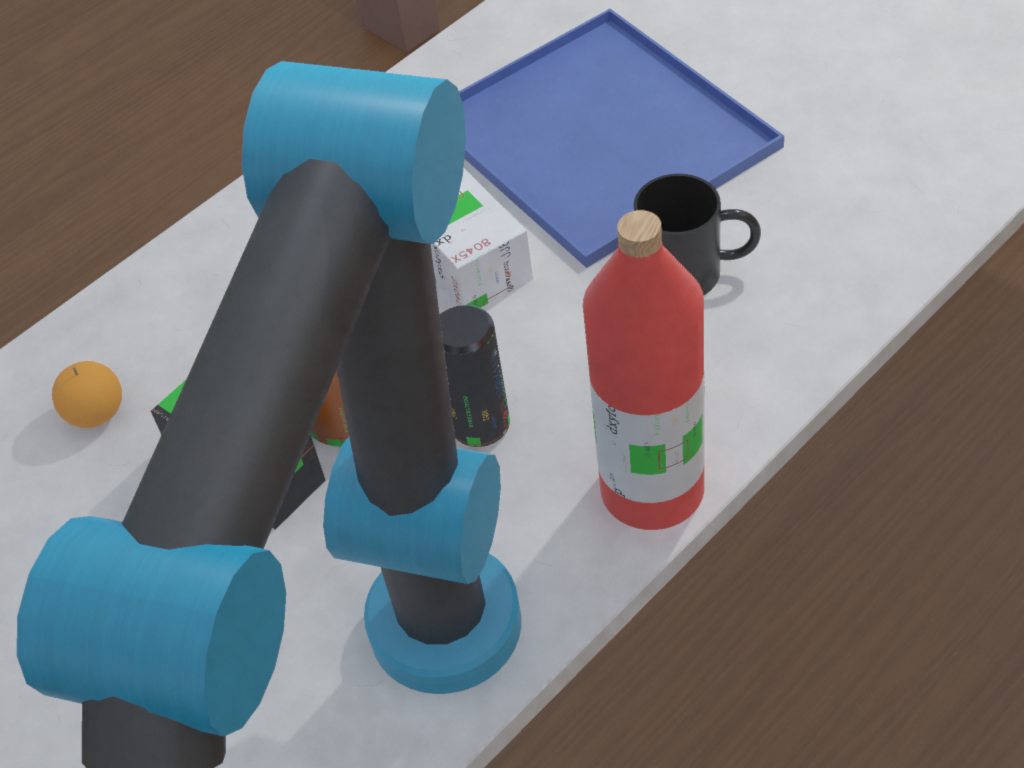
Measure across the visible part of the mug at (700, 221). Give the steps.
Real span ≈ 10.1 cm
Endpoints: (663, 175), (731, 259)
Span in the image = √((731 − 663)² + (259 − 175)²) = 108 px
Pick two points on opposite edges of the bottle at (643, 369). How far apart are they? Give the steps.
Real span ≈ 8.5 cm
Endpoints: (589, 370), (703, 369)
Span in the image = √((703 − 589)² + (370 − 369)²) = 114 px
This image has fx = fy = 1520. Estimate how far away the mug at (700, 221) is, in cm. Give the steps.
Distance from the camera = focal length × real span / span in the image = 1520 × 10.1 / 108 = 142.1 cm
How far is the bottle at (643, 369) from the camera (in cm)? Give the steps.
Distance from the camera = focal length × real span / span in the image = 1520 × 8.5 / 114 = 113.3 cm
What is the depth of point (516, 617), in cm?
118.3
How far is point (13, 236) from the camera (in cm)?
291.0
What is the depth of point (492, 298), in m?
1.433
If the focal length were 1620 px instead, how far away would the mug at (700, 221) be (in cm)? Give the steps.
Distance from the camera = focal length × real span / span in the image = 1620 × 10.1 / 108 = 151.5 cm
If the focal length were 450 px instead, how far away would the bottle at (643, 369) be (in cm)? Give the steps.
Distance from the camera = focal length × real span / span in the image = 450 × 8.5 / 114 = 33.6 cm
